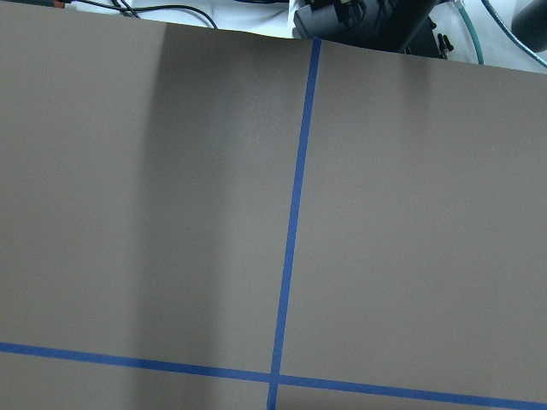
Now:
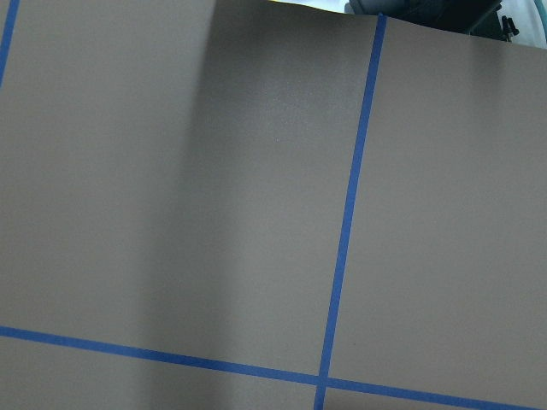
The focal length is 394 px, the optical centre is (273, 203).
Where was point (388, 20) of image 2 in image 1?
[322, 42]
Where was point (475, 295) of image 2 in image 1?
[415, 291]
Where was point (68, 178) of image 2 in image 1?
[31, 197]
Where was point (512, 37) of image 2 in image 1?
[447, 52]
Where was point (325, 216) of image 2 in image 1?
[272, 223]
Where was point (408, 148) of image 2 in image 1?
[347, 157]
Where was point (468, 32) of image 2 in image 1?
[400, 50]
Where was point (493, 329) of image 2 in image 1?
[433, 322]
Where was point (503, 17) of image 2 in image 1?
[439, 35]
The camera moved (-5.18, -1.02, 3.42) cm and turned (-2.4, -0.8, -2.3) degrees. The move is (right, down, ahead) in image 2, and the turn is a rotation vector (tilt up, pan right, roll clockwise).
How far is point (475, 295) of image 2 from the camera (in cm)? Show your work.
In image 1: (415, 291)
Lens distortion: small
Corrected for the turn = (415, 291) rotated by (2.4, 0.8, 2.3) degrees = (417, 280)
Shift in x = 417 − 475 = -58 px
Pixels from centre = 417 − 273 = 144 px
Depth = (focal length × move right − pixels from centre × move ahead) / shift = (394 × (-5.18) − 144 × 3.42) / (-58) = (-2040.92 − 492.48) / (-58) = -2533.4 / (-58) = 43.7 cm
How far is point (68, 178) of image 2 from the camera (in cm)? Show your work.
In image 1: (31, 197)
Lens distortion: small
Corrected for the turn = (31, 197) rotated by (2.4, 0.8, 2.3) degrees = (39, 171)
Shift in x = 39 − 68 = -29 px
Pixels from centre = 39 − 273 = -234 px
Depth = (focal length × move right − pixels from centre × move ahead) / shift = (394 × (-5.18) − (-234) × 3.42) / (-29) = (-2040.92 − (-800.28)) / (-29) = -1240.64 / (-29) = 42.8 cm
